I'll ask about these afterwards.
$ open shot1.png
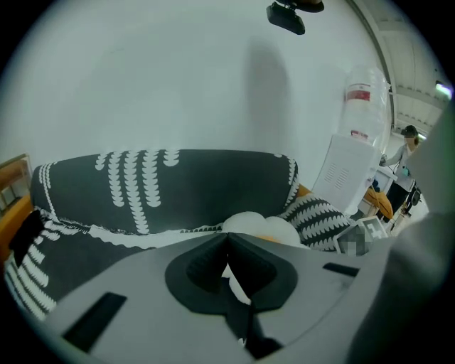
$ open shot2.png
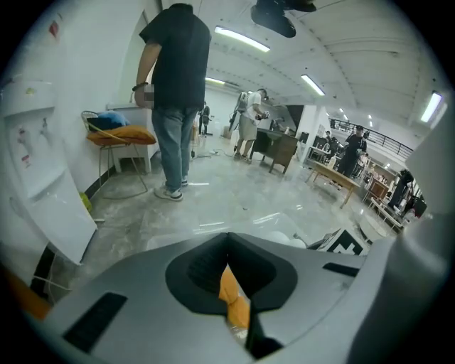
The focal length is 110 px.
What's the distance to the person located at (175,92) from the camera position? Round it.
Seen from the camera, the person located at (175,92) lies at a depth of 52 cm.
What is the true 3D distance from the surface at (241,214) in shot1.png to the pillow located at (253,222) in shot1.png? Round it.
The pillow located at (253,222) in shot1.png lies at a distance from the surface at (241,214) in shot1.png of about 5 cm.
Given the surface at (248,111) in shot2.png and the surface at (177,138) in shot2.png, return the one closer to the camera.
Of the surface at (248,111) in shot2.png and the surface at (177,138) in shot2.png, the shallower in depth is the surface at (177,138) in shot2.png.
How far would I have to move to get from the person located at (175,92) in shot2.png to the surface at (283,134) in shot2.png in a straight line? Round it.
The Euclidean distance from the person located at (175,92) in shot2.png to the surface at (283,134) in shot2.png measures 182 cm.
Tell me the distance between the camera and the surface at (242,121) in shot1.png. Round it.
The distance between the lens and the surface at (242,121) in shot1.png is 36 cm.
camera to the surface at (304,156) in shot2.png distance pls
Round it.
Along the camera's viewing axis, the surface at (304,156) in shot2.png is 428 cm out.
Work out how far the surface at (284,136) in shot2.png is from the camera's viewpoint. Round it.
Measured from the camera, the surface at (284,136) in shot2.png is 175 cm away.
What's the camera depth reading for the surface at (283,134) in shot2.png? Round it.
The surface at (283,134) in shot2.png sits 173 cm from the camera.
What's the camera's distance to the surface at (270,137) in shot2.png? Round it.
The estimated depth of the surface at (270,137) in shot2.png from the camera is 218 cm.
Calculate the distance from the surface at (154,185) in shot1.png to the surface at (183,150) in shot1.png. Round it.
Going straight from the surface at (154,185) in shot1.png to the surface at (183,150) in shot1.png covers 14 cm.
